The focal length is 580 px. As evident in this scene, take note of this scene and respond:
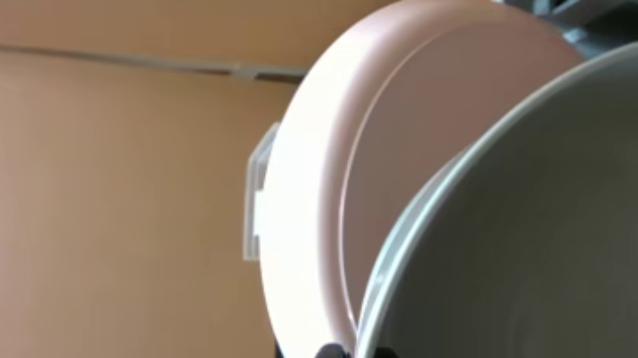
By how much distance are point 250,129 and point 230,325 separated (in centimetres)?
40.4

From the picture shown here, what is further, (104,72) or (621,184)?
(104,72)

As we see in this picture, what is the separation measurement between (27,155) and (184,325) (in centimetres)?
43.8

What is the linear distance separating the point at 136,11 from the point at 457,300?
2.423 ft

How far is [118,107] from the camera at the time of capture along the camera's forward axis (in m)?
1.168

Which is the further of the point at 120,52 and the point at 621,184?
the point at 120,52

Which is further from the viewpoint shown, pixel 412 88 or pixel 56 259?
pixel 56 259

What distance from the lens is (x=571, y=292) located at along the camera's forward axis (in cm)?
12.9

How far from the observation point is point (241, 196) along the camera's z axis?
121.6 cm

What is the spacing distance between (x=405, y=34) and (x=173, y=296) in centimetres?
106.6

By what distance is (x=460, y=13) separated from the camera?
19.7 centimetres

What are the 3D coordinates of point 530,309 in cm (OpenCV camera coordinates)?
(4.8, 3.0, 12.9)

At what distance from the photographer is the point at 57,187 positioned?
112.6 centimetres

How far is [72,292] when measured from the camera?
1119 mm

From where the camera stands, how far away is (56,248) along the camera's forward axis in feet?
3.665

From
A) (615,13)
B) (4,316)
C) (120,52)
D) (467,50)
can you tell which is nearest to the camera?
(467,50)

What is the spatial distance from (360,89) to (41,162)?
1083mm

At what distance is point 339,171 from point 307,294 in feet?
0.123

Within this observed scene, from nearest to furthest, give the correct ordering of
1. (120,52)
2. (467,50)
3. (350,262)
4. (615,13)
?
1. (350,262)
2. (467,50)
3. (615,13)
4. (120,52)

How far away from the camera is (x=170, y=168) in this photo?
1.185 m

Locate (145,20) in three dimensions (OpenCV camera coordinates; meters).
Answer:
(-0.234, -0.216, 0.796)

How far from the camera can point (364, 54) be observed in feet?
0.607

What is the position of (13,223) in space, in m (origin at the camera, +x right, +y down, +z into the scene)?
(-0.560, 0.081, 1.100)
